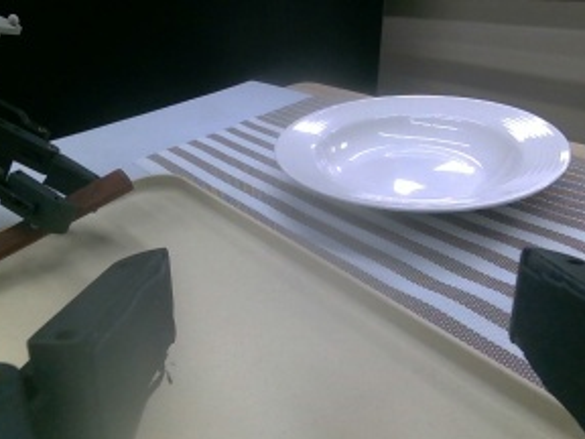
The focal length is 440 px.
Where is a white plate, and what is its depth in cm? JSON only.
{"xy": [397, 153], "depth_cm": 38.2}
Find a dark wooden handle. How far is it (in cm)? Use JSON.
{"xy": [112, 185], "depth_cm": 28.4}
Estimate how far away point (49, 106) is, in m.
0.704
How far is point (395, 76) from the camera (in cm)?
164.3
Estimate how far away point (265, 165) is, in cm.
39.8
